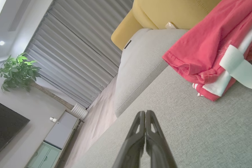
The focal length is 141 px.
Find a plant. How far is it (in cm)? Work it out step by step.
Location: (18, 71)
Endpoints: (4, 91), (29, 60)
Apparent size = √((29 - 4)² + (91 - 60)²) = 40 px
Real size ≈ 78.2 cm
Depth = focal length × real size / apparent size = 141 × 78.2 / 40 = 275.7 cm
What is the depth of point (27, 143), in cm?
233.5
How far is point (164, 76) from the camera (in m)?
0.39
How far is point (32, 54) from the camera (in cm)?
344.8
